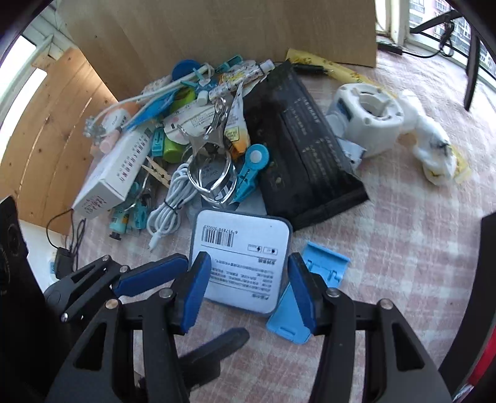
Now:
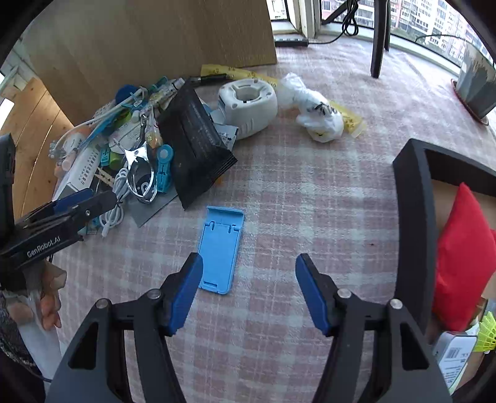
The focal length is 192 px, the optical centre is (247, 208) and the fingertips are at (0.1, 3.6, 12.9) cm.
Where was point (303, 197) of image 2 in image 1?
[411, 247]
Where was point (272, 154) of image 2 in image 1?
[386, 188]
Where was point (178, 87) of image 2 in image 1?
[265, 71]
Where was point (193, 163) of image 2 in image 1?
[300, 184]
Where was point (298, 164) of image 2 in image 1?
[412, 207]
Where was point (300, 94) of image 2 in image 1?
[425, 123]
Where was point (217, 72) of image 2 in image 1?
[310, 62]
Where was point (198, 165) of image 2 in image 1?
[311, 190]
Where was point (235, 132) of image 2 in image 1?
[361, 154]
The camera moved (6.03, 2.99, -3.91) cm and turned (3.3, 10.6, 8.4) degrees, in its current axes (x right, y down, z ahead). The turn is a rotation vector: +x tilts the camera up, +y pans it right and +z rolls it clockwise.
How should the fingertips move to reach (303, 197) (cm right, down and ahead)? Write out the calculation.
In image 1: (411, 247)
Lens distortion: too large to triangulate
Depth by eye ≈ 16.6 cm
Right of the camera ≈ 5.0 cm
Down from the camera ≈ -1.0 cm
Offset = (right, down, depth) − fingertips = (5.0, -1.0, 16.6) − (0.1, 3.6, 12.9) = (4.9, -4.6, 3.7) cm
Between the fingers? no
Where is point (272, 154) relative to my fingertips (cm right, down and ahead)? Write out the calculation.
In image 1: (386, 188)
Lens distortion: too large to triangulate
Depth by eye ≈ 18.5 cm
Right of the camera = (x − centre x) × depth ÷ focal length = (272 − 247) × 18.5 ÷ 192 = 2.4 cm
Down from the camera = (y − centre y) × depth ÷ focal length = (154 − 208) × 18.5 ÷ 192 = -5.2 cm
Offset = (right, down, depth) − fingertips = (2.4, -5.2, 18.5) − (0.1, 3.6, 12.9) = (2.3, -8.8, 5.6) cm
Between the fingers? no
